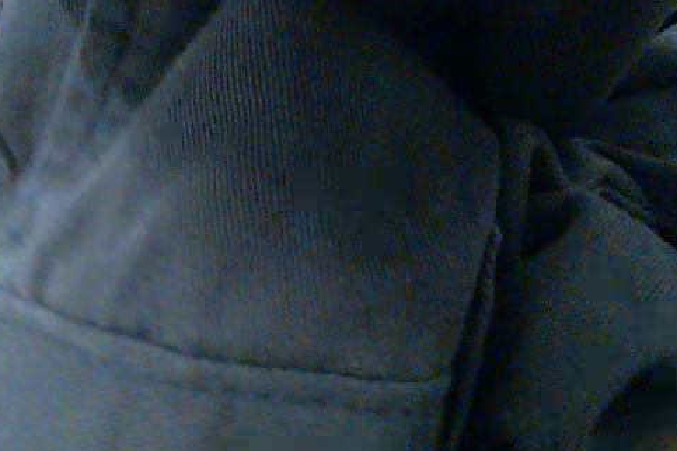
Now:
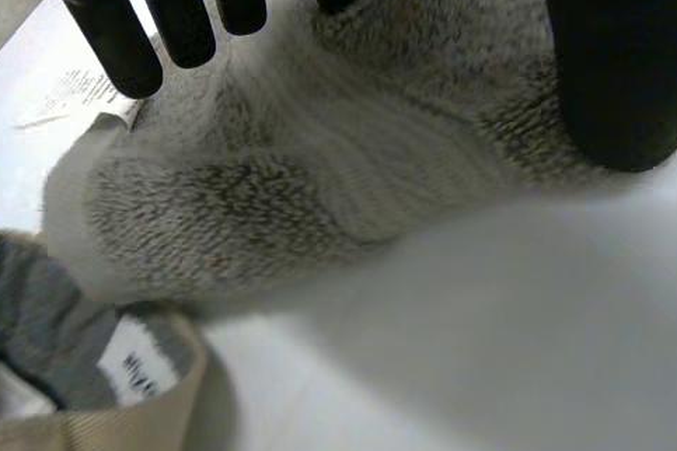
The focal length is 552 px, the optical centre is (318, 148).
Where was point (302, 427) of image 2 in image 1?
out of view
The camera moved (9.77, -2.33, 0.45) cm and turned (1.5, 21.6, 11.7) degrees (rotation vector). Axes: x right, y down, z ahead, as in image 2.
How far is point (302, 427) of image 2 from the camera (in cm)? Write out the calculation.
In image 1: out of view, so can't triangulate
Depth ≈ 11.1 cm
